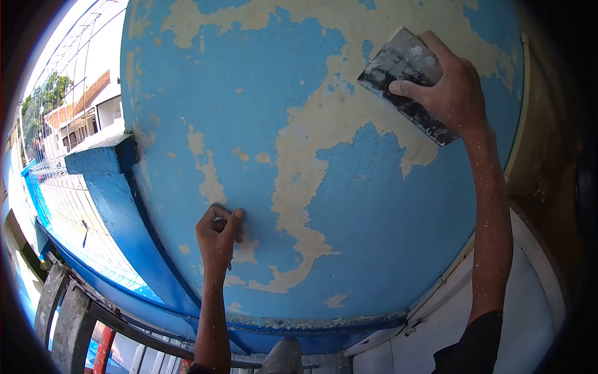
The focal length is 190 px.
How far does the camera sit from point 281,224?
14.51 inches

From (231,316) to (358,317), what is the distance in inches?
22.16

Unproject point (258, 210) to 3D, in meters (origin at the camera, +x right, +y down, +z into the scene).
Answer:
(-0.070, 0.028, 0.348)

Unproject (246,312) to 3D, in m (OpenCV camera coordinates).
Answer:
(-0.211, 0.491, 0.672)

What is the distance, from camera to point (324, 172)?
12.06 inches

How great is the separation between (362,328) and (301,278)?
1.784 feet

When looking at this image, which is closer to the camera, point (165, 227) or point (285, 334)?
point (165, 227)

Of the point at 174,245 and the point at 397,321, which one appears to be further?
the point at 397,321

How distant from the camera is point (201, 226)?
1.005 ft

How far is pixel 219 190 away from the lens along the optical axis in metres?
0.320

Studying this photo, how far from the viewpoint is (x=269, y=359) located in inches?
21.24

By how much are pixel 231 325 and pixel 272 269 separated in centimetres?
48.8

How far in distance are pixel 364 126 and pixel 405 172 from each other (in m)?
0.120

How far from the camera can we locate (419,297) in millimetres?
654

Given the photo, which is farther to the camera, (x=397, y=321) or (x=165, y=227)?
(x=397, y=321)

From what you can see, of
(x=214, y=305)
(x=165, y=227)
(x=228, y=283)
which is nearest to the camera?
(x=214, y=305)

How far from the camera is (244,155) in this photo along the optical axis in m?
0.287

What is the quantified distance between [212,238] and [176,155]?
0.158 m

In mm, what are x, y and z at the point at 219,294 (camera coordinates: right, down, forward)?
(-144, 188, 304)

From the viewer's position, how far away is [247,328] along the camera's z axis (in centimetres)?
67.4

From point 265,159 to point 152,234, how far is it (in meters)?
0.354

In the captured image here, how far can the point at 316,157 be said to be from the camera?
0.292 meters

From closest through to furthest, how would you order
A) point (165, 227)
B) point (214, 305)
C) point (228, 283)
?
point (214, 305) < point (165, 227) < point (228, 283)
